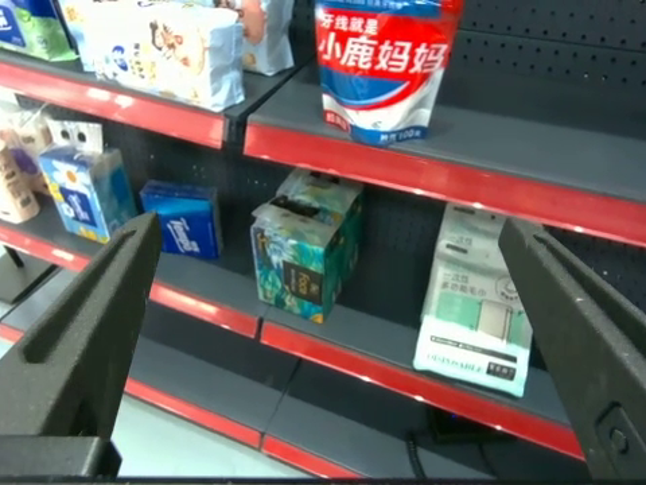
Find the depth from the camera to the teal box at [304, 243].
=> 26.7 in
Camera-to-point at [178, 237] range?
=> 33.8 in
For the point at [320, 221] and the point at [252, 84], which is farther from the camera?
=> the point at [320, 221]
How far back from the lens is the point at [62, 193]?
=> 32.7 in
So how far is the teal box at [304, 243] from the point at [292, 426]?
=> 20.7 in
